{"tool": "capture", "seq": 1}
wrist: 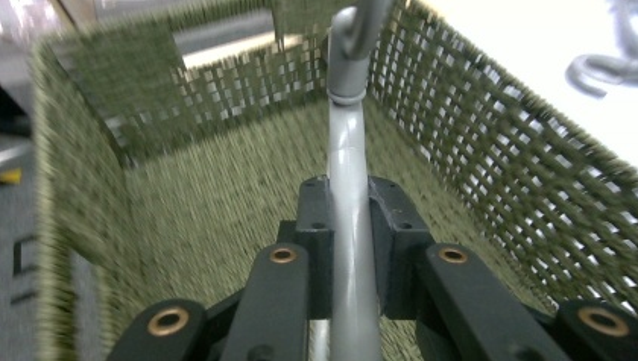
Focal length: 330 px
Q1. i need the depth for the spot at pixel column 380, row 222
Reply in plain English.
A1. 3.5 inches from the camera.

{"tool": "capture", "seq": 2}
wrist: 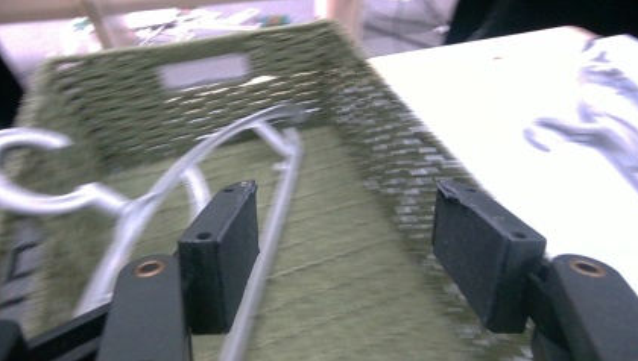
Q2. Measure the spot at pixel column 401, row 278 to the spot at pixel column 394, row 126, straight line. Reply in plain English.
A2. Looks like 4.9 inches.

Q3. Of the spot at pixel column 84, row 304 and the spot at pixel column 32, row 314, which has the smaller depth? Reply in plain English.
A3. Should be the spot at pixel column 32, row 314.

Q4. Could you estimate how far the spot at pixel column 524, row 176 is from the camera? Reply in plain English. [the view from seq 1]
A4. About 8.1 inches from the camera.

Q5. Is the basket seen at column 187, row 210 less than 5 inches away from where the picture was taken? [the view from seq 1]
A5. no

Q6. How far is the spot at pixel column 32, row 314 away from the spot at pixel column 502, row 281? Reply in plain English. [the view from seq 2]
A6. That's roughly 9.0 inches.

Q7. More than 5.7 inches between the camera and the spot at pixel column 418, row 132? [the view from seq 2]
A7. yes

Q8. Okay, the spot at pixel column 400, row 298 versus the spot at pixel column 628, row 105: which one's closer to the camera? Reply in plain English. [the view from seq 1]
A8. It's the spot at pixel column 400, row 298.

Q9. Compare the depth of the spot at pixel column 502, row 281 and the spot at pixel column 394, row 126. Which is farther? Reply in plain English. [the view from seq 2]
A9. The spot at pixel column 394, row 126 is further.

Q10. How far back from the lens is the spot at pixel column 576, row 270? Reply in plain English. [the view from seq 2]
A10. Estimated at 2.5 inches.

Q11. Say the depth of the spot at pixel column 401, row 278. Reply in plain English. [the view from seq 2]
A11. Maybe 10.7 inches.

